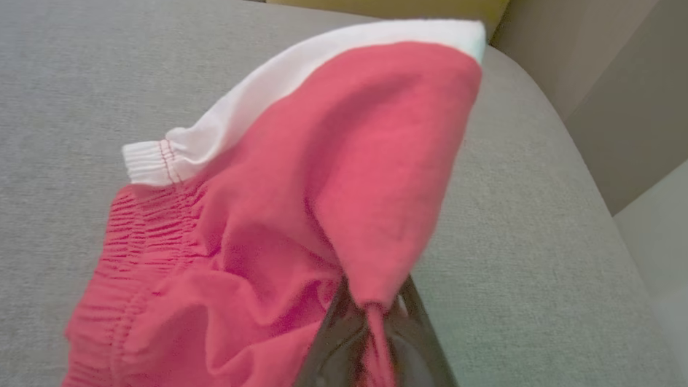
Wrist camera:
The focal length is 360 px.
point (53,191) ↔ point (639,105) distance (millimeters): 499
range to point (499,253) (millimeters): 219
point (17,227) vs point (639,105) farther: point (639,105)
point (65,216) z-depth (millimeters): 191
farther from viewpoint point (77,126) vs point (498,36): point (498,36)
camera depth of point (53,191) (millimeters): 199
